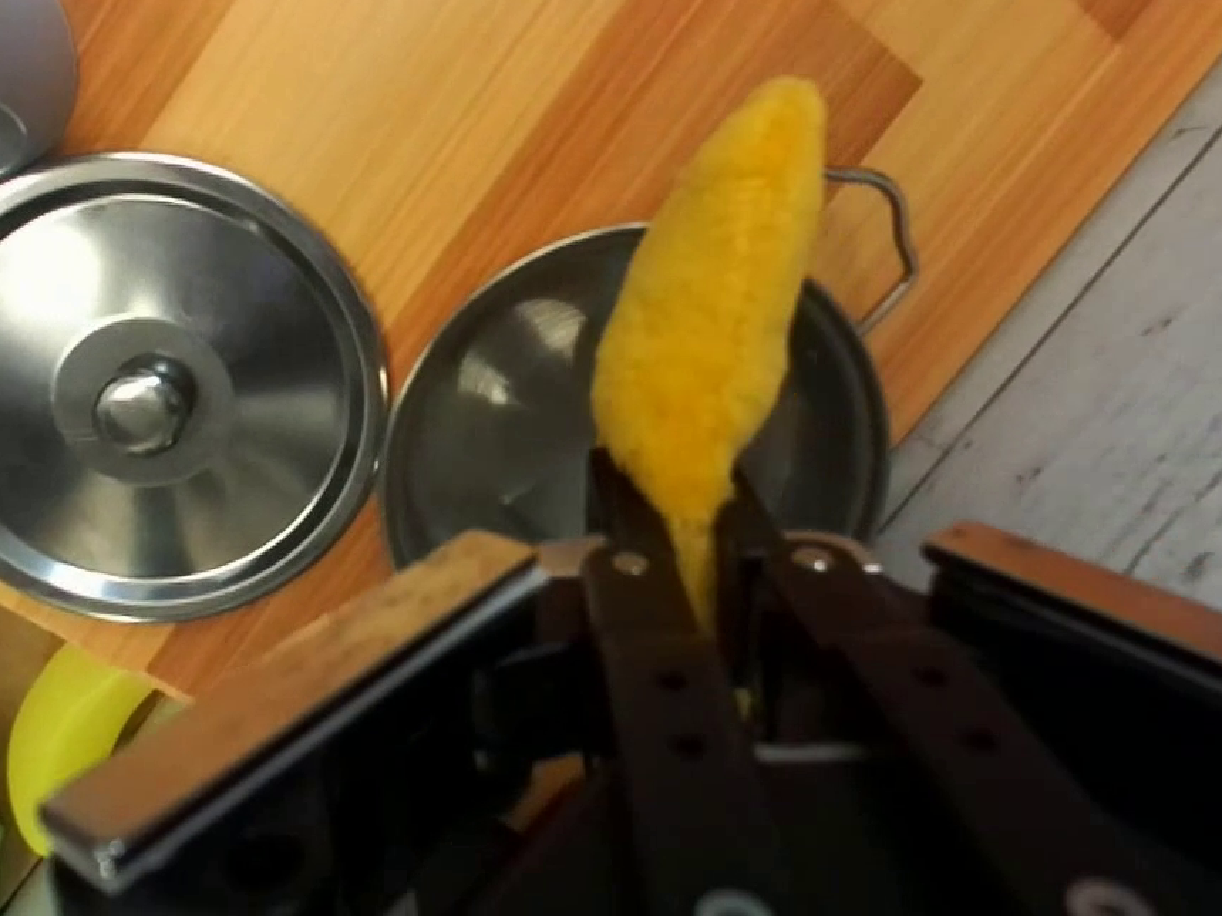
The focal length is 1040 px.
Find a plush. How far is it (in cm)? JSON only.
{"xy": [712, 306], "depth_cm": 14.5}
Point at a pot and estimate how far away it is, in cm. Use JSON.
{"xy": [498, 420], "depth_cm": 22.3}
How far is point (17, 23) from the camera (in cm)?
16.9
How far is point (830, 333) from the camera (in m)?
0.204
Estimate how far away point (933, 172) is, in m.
0.221
